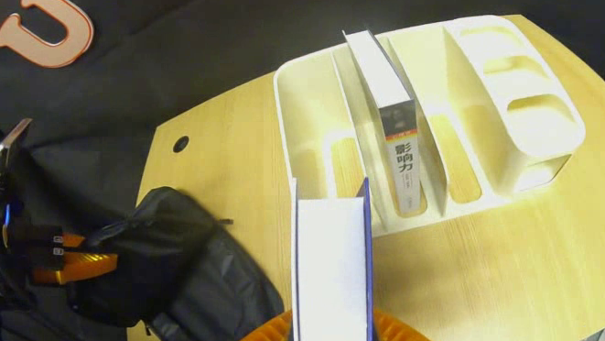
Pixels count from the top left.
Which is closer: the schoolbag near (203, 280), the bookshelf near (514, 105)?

the bookshelf

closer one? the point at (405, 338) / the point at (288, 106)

the point at (405, 338)

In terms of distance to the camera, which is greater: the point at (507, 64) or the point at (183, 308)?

the point at (183, 308)

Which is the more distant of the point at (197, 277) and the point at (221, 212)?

the point at (221, 212)

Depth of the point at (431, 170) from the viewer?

39.9 centimetres

